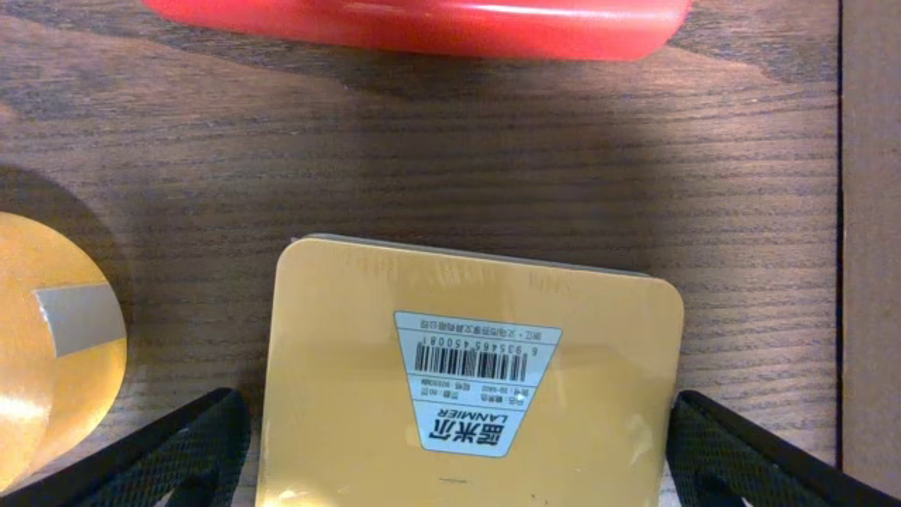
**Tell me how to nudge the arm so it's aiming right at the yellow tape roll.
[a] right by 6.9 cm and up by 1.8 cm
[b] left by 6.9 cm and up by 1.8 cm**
[b] left by 6.9 cm and up by 1.8 cm

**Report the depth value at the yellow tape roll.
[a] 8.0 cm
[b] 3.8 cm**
[a] 8.0 cm

